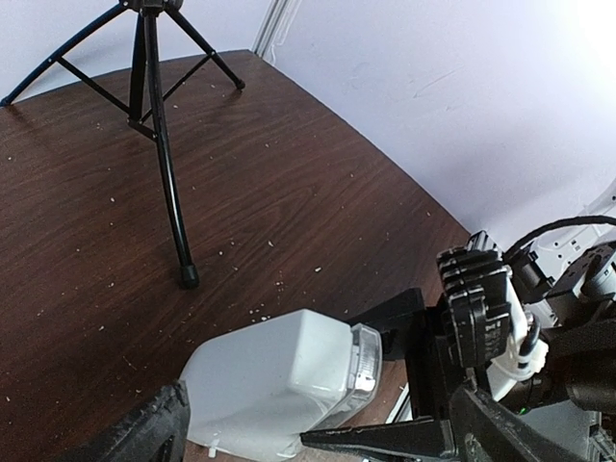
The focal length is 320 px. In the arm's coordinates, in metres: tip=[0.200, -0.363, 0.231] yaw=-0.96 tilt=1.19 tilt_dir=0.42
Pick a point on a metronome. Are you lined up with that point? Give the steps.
Metronome: at (274, 375)
Going straight down, the gripper lands at: (250, 431)
Error right in the picture ~ -0.002 m
Error up in the picture ~ 0.021 m
Picture right, in the arm's axes = (cos(yaw), sin(yaw)) = (cos(-0.96), sin(-0.96)) = (0.574, -0.819)
Picture up, in the arm's axes = (-sin(yaw), cos(yaw)) = (0.819, 0.574)
Move = error right * picture right + error up * picture up = -0.002 * (0.574, -0.819) + 0.021 * (0.819, 0.574) = (0.016, 0.014) m
Target = tip + move = (0.200, -0.363) + (0.016, 0.014) = (0.216, -0.349) m
Length of the move = sqrt(0.016**2 + 0.014**2) = 0.021 m
Lined up (within 0.02 m)? 0.021 >= 0.02, so no
